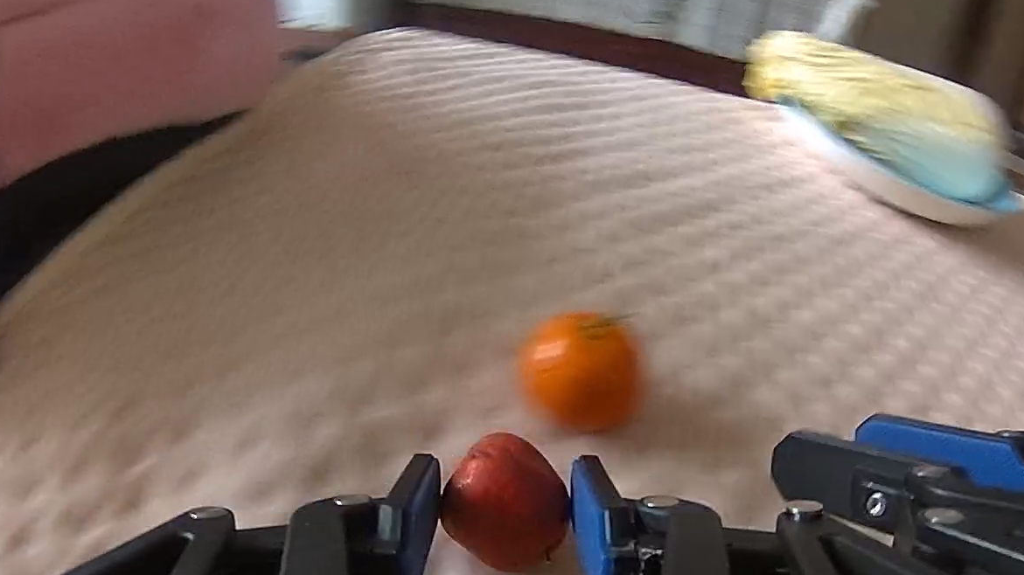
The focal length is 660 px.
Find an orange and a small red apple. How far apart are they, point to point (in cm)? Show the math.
Orange: at (579, 370), depth ≈ 19.7 cm
Small red apple: at (505, 515), depth ≈ 13.8 cm
Offset in the image plane ≈ 3.5 cm
Depth offset = 19.7 − 13.8 = 5.9 cm
Total distance = √(offset in the image plane² + depth offset²) = √(3.5² + 5.9²) = 6.9 cm
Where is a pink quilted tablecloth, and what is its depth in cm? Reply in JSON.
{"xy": [421, 226], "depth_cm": 29.2}
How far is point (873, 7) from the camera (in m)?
1.70
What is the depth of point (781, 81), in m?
0.43
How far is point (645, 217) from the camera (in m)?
0.33
